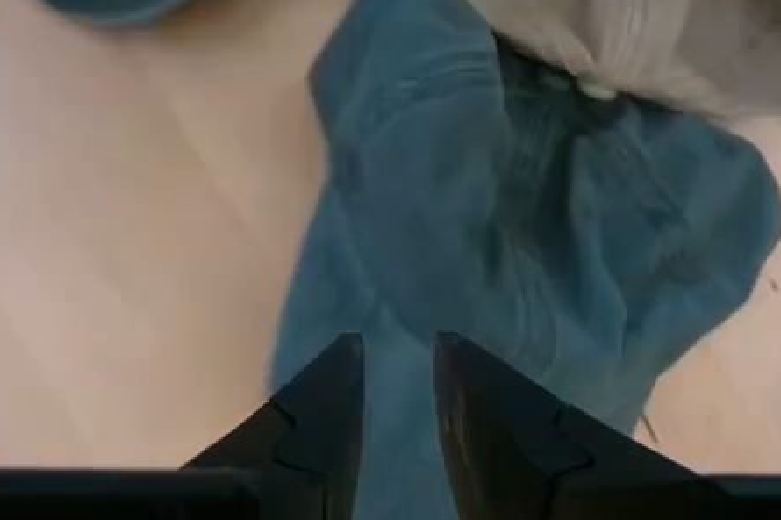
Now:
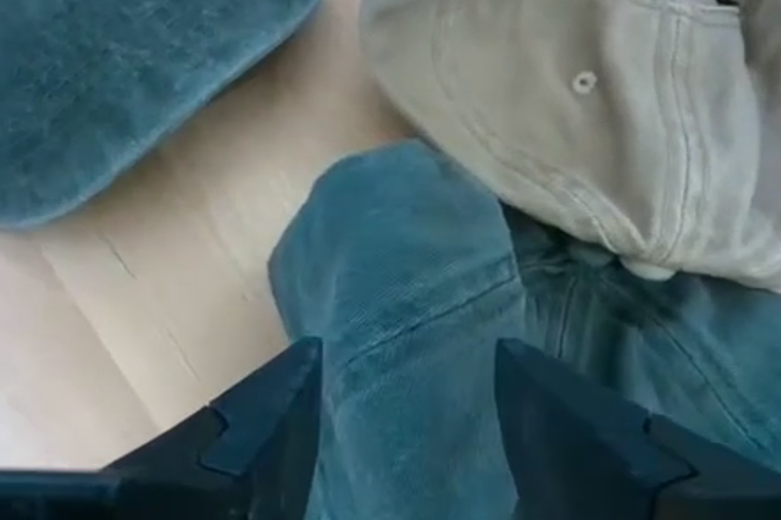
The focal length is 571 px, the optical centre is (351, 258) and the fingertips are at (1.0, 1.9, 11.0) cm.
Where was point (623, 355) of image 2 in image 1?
[572, 157]
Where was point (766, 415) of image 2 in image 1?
[668, 192]
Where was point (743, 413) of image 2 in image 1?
[653, 191]
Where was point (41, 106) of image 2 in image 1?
out of view
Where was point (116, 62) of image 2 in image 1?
out of view
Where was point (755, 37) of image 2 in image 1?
out of view
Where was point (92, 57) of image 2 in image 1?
out of view
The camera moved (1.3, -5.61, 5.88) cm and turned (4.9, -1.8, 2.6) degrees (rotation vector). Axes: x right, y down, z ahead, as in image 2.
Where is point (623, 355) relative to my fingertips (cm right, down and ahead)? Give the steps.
Match in image 1: (572, 157)
Lens distortion: small
Without the rotation = (572, 157) rotated by (-4.9, 1.8, -2.6) degrees = (586, 195)
Parallax in y = 195 − 355 = -160 px
Pixels from centre = 195 − 258 = -63 px
Depth = (focal length × move down − pixels from centre × move ahead) / parallax = (571 × (-5.61) − (-63) × 5.88) / (-160) = (-3203.31 − (-370.44)) / (-160) = -2832.87 / (-160) = 17.7 cm
Right of the camera = (x − centre x) × depth / focal length = (623 − 351) × 17.7 / 571 = 8.4 cm
Down from the camera = (y − centre y) × depth / focal length = (355 − 258) × 17.7 / 571 = 3.0 cm
Offset = (right, down, depth) − fingertips = (8.4, 3.0, 17.7) − (1.0, 1.9, 11.0) = (7.4, 1.1, 6.7) cm
Would closing now pinch that exact spot? no
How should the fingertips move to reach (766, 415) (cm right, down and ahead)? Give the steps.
Match in image 1: (668, 192)
Lens distortion: small
Without the rotation = (668, 192) rotated by (-4.9, 1.8, -2.6) degrees = (687, 226)
Parallax in y = 226 − 415 = -189 px
Pixels from centre = 226 − 258 = -32 px
Depth = (focal length × move down − pixels from centre × move ahead) / parallax = (571 × (-5.61) − (-32) × 5.88) / (-189) = (-3203.31 − (-188.16)) / (-189) = -3015.15 / (-189) = 16.0 cm
Right of the camera = (x − centre x) × depth / focal length = (766 − 351) × 16.0 / 571 = 11.6 cm
Down from the camera = (y − centre y) × depth / focal length = (415 − 258) × 16.0 / 571 = 4.4 cm
Offset = (right, down, depth) − fingertips = (11.6, 4.4, 16.0) − (1.0, 1.9, 11.0) = (10.6, 2.5, 5.0) cm
Would closing now pinch that exact spot? no
